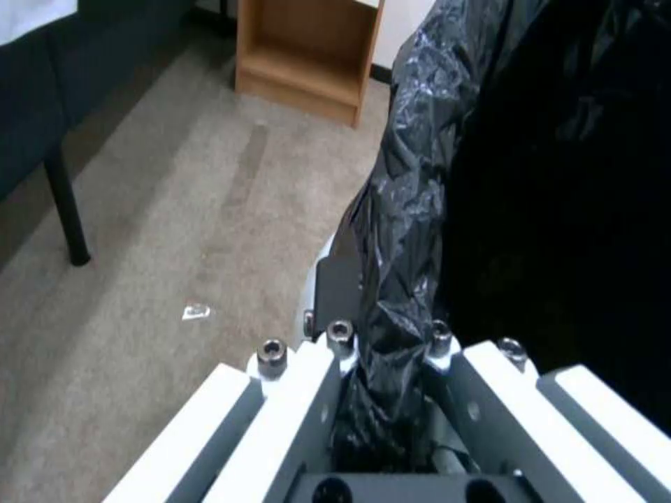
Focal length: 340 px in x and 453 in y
How much more distant from the viewpoint is the surface at x=133, y=283 than the surface at x=73, y=462? I need it in centimetres. Leave out the unit.
16.6
Check which of the surface at x=427, y=52 and the surface at x=27, y=463 is farther from the camera.
surface at x=27, y=463
Calculate the distance from the surface at x=32, y=444 to the surface at x=427, y=52. I need it in centimetres. Leave out the unit.
54.5
